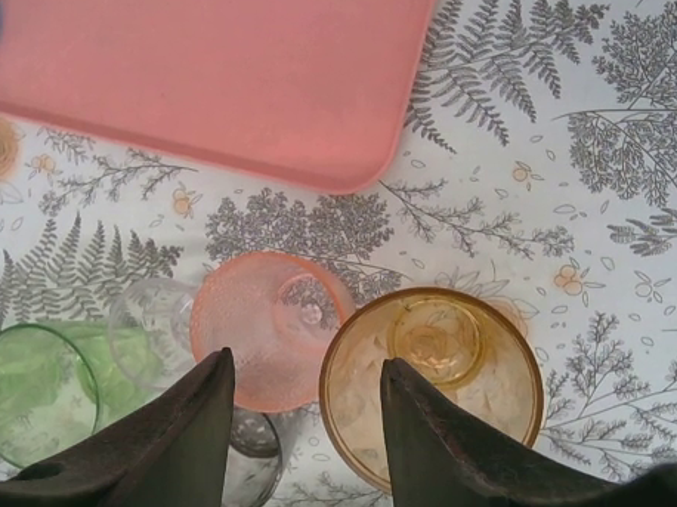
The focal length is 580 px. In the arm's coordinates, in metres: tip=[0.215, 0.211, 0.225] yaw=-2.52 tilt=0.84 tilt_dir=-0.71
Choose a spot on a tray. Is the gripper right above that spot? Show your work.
Tray: pixel (262, 59)
Going straight down, the gripper lands at: (361, 332)
Offset right in the picture ≈ -0.087 m
Offset up in the picture ≈ 0.151 m
Picture right, in the arm's axes = (cos(yaw), sin(yaw)) = (cos(-2.52), sin(-2.52)) = (-0.813, -0.582)
Picture up, in the arm's axes = (-sin(yaw), cos(yaw)) = (0.582, -0.813)
Move = offset right × picture right + offset up × picture up = -0.087 × (-0.813, -0.582) + 0.151 × (0.582, -0.813) = (0.159, -0.072) m
New position = tip + move = (0.215, 0.211) + (0.159, -0.072) = (0.374, 0.139) m
Length of the move = √(0.159² + (-0.072)²) = 0.175 m
Lined up (within 0.02 m)? 0.175 ≥ 0.02, so no
